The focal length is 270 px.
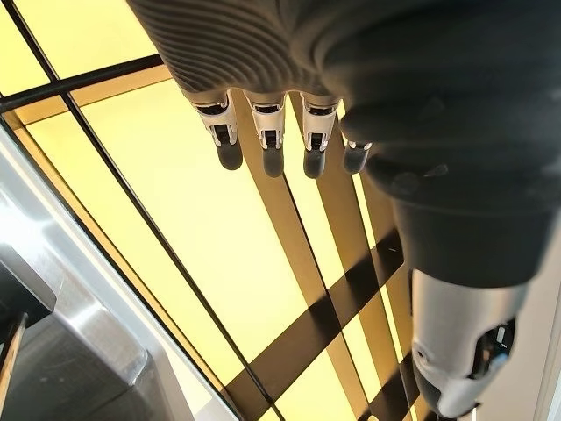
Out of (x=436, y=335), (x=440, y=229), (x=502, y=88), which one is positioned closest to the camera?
(x=502, y=88)

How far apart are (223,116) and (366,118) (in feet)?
0.26

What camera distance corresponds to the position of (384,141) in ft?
0.21

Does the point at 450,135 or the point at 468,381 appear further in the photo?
the point at 468,381

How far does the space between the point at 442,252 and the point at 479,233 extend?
0.01m

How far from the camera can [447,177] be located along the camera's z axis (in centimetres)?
6.0

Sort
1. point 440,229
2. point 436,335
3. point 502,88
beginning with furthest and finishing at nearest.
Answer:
point 436,335 → point 440,229 → point 502,88

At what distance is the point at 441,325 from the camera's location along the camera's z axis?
0.09 metres

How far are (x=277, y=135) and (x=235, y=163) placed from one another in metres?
0.03

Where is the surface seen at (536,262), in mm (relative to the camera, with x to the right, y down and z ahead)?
(63, 9, 69)

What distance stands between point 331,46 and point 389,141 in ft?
0.08

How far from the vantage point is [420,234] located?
0.07 m

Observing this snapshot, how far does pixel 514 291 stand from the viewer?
7.5 centimetres

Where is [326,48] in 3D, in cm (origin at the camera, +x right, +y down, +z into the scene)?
(0.9, -3.7, 5.8)

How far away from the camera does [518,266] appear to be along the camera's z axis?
0.07 metres

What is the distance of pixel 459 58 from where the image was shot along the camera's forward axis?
0.05 metres

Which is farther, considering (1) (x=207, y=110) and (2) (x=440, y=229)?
(1) (x=207, y=110)

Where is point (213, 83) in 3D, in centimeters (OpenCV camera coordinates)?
(-2.2, -4.4, 8.5)

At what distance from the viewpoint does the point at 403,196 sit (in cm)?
6.7

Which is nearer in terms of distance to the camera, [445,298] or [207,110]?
[445,298]

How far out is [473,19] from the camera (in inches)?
1.77

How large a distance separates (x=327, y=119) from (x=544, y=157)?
10.4 cm

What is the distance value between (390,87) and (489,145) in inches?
0.87
